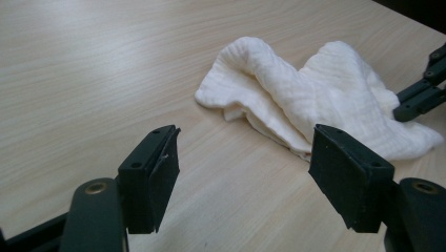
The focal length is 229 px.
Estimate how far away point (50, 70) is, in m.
0.201
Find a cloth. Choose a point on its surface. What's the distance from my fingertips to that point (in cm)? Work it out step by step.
Where the fingertips would meet: at (242, 141), depth ≈ 11.4 cm
Cloth: at (316, 89), depth ≈ 19.6 cm
Forward = object depth − fingertip depth = 19.6 − 11.4 = 8.2 cm
Right of the fingertips ≈ 7.0 cm
Down from the fingertips ≈ -3.9 cm
Straight-line distance = √(forward² + right² + down²) = √(8.2² + 7.0² + (-3.9)²) = 11.5 cm
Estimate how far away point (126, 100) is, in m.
0.195
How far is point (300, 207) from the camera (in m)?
0.161
